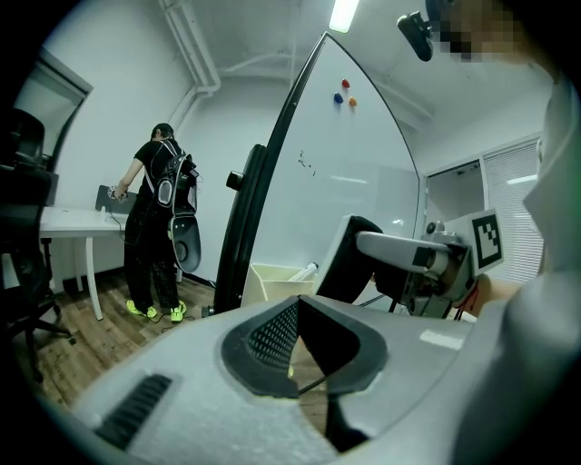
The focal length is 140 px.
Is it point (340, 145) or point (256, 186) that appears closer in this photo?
point (256, 186)

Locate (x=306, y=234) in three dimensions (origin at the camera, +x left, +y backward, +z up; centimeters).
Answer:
(-2.5, -25.0, -0.8)

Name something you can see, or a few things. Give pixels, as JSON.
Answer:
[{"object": "box", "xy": [271, 278]}]

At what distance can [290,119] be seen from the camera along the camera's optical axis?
19.8 cm

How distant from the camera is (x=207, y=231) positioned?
1569 mm

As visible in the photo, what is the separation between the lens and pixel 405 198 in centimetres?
61.2

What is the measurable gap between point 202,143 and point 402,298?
7.625ft

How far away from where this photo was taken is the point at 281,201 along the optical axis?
0.214 m

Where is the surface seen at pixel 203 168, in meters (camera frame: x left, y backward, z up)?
(1.161, -1.512, 0.811)

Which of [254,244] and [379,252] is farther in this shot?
[254,244]

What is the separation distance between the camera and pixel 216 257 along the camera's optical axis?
5.307 ft

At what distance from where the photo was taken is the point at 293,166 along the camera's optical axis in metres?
0.216

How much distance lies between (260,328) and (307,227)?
0.655 ft

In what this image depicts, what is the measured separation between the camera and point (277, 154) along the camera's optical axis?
0.195m

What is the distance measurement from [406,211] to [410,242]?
772 millimetres

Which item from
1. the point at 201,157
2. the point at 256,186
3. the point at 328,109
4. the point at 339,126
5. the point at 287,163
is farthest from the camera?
the point at 201,157

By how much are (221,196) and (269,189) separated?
1622mm

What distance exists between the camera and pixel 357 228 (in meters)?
0.144
